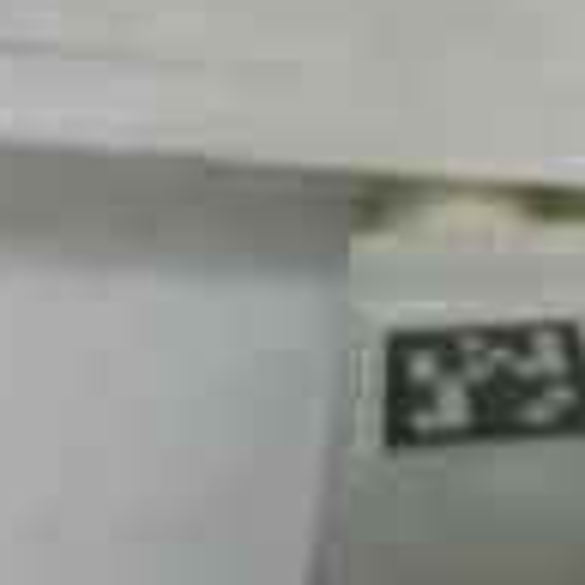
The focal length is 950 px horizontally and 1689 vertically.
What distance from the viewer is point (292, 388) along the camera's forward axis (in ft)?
0.504

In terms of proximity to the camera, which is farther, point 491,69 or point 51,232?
point 51,232

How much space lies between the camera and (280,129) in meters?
0.120

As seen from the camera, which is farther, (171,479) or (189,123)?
(171,479)

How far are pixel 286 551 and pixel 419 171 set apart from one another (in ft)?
0.174

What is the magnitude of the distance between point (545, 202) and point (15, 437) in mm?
88

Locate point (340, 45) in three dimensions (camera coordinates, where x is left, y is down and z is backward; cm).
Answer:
(-0.6, -1.7, -11.7)

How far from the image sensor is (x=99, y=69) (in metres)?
0.122

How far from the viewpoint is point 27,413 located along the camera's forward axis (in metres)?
0.161

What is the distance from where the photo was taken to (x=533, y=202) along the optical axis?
0.121 m

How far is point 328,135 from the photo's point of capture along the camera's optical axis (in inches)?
4.71

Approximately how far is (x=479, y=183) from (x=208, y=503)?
2.37 inches

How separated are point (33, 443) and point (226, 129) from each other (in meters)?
0.057

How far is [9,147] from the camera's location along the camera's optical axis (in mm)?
155

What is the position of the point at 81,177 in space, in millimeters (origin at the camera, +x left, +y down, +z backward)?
(32, -10, -154)

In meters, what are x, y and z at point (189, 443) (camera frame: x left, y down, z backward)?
(0.016, 0.013, -0.158)

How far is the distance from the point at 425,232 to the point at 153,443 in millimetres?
57

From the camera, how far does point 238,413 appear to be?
15.6cm

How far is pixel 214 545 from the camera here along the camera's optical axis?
0.160m

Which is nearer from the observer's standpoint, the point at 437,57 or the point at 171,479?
the point at 437,57
